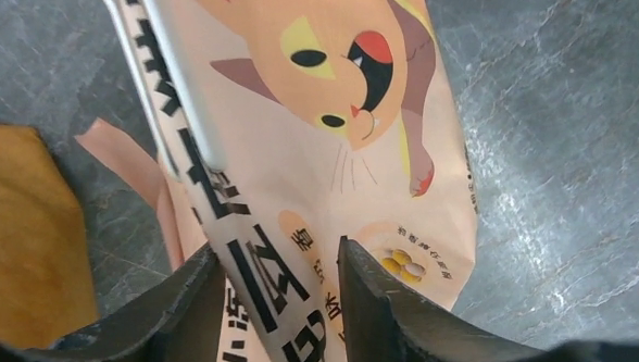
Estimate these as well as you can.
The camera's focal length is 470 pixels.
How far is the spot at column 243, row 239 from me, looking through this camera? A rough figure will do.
Approximately 124 mm.
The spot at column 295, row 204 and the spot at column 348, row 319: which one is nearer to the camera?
The spot at column 348, row 319.
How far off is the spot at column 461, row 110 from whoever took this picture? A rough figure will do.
Approximately 274 mm.
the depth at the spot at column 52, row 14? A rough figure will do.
Approximately 279 mm.
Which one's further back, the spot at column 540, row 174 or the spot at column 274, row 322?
The spot at column 540, row 174.
